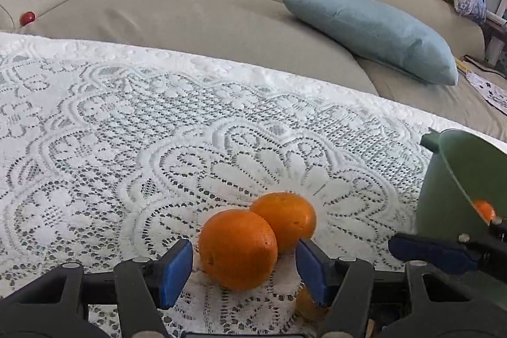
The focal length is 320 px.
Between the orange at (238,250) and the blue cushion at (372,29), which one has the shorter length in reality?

orange

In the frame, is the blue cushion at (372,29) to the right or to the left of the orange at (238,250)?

right

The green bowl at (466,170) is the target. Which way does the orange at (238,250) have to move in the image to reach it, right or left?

right

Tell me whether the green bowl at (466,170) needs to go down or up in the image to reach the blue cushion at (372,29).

up

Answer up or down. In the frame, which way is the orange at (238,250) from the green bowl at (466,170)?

down

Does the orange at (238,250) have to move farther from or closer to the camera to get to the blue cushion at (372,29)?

farther

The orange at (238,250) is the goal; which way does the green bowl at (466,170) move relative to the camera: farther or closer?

closer

